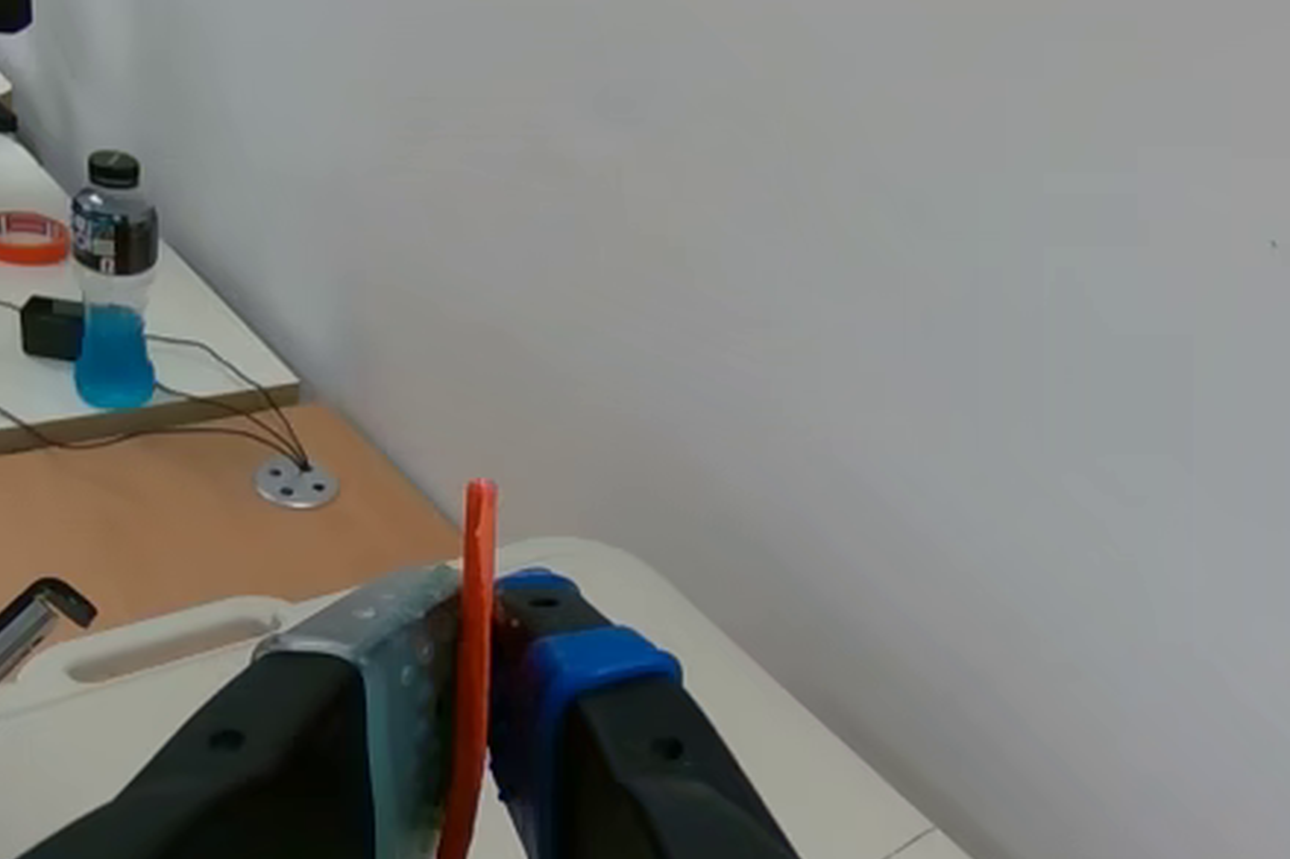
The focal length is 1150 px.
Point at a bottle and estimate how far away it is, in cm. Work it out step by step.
Location: (115, 221)
Endpoints: (114, 150), (114, 406)
Span in the image = 406 − 150 = 256 px
True span ≈ 22.5 cm
Distance from the camera = focal length × true span / span in the image = 1150 × 22.5 / 256 = 101.1 cm
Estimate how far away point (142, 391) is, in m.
1.054
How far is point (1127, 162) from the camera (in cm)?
54.4
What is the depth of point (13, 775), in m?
0.469
